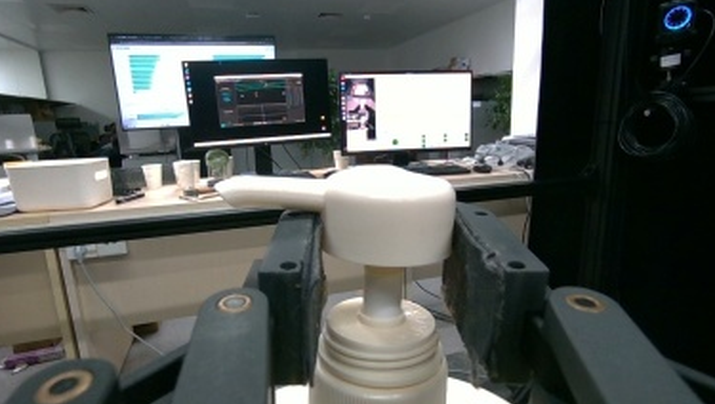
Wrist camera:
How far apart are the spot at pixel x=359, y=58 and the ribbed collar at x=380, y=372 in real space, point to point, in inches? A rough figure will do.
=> That's roughly 262 inches.
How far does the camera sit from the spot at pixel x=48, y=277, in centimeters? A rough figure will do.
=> 128 centimeters or so.
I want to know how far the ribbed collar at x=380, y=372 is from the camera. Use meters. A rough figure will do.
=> It's 0.09 meters away.
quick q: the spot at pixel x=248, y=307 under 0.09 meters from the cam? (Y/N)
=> Y
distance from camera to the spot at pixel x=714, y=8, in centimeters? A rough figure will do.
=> Roughly 102 centimeters from the viewpoint.
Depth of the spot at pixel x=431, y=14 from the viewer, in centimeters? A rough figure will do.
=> Maybe 521 centimeters.
